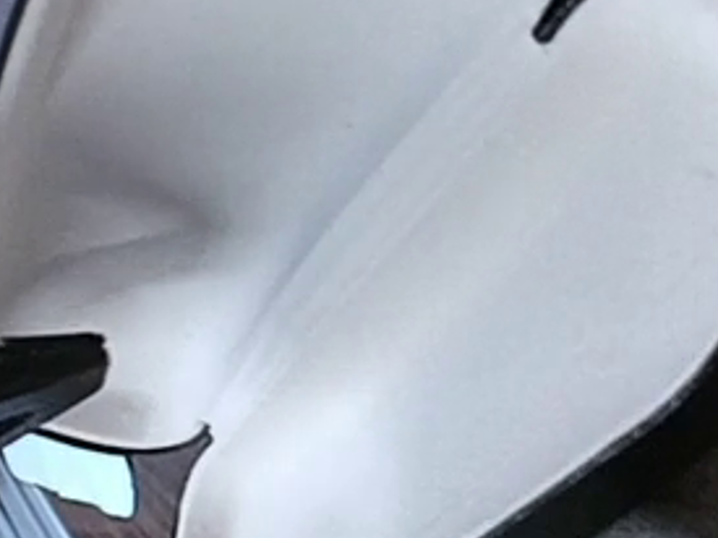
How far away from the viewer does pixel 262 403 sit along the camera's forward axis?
0.558ft

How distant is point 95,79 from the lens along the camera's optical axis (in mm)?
119

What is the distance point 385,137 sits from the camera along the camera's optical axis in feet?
0.42

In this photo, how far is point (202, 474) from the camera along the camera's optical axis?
0.599ft

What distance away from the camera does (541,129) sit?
0.11 m

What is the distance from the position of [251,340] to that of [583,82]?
0.09 m

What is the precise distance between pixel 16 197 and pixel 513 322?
0.08 meters

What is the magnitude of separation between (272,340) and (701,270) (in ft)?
0.30

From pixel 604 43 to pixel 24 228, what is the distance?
0.09 m

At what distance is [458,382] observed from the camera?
12.1cm

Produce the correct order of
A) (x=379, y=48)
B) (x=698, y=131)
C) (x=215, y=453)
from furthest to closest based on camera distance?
(x=215, y=453) > (x=379, y=48) > (x=698, y=131)

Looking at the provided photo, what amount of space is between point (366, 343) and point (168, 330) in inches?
1.65

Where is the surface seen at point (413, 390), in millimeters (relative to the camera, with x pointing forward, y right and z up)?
(130, 8, -18)

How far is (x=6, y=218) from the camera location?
131 mm

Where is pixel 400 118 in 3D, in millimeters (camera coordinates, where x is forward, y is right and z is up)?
(125, 6, 21)

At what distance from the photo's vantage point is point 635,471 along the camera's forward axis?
0.252ft

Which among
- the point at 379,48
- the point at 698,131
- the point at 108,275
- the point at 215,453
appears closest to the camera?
the point at 698,131

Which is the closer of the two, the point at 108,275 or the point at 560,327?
the point at 560,327

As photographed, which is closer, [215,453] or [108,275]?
[108,275]

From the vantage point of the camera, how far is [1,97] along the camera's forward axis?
4.62 inches

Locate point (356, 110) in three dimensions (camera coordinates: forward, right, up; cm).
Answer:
(12.4, -0.1, 2.2)

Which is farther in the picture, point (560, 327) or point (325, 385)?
point (325, 385)
